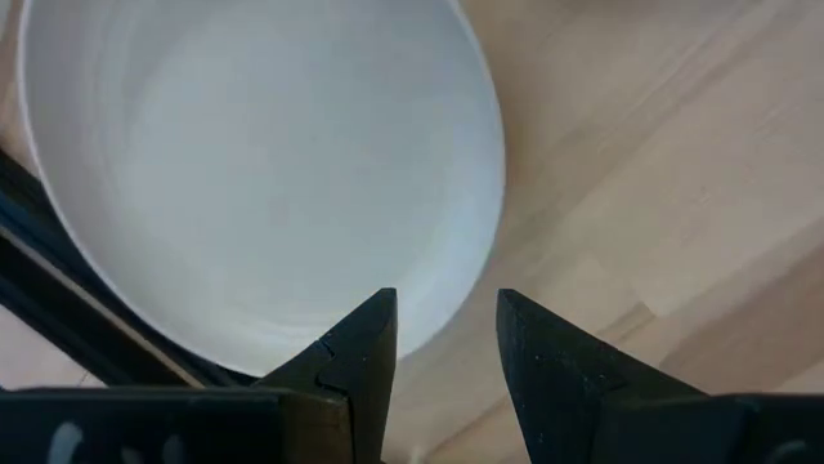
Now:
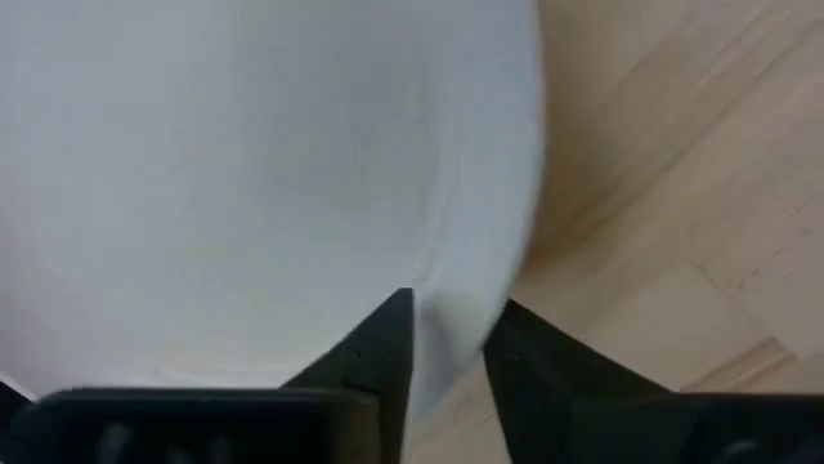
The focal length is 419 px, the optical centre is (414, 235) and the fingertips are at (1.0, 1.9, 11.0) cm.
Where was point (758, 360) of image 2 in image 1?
[635, 318]
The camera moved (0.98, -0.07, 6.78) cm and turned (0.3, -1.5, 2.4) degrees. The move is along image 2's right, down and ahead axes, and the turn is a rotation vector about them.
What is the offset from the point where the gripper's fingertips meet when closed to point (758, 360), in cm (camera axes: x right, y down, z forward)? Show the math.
Match in image 1: (635, 318)
Lens distortion: small
With the camera's turn undone = (635, 318) rotated by (-0.3, 1.5, -2.4) degrees = (653, 312)
Shift in x = 653 - 758 = -105 px
Pixels from centre = 653 - 414 = 239 px
Depth = (focal length · move right - pixels from centre · move ahead) / shift = (419 · 0.98 - 239 · 6.78) / (-105) = (410.62 - 1620.42) / (-105) = -1209.8 / (-105) = 11.5 cm
Right of the camera ≈ 9.6 cm
Down from the camera ≈ 3.5 cm
Offset = (right, down, depth) - fingertips = (9.6, 3.5, 11.5) - (1.0, 1.9, 11.0) = (8.6, 1.6, 0.5) cm
Is that point where the fingertips would close? no
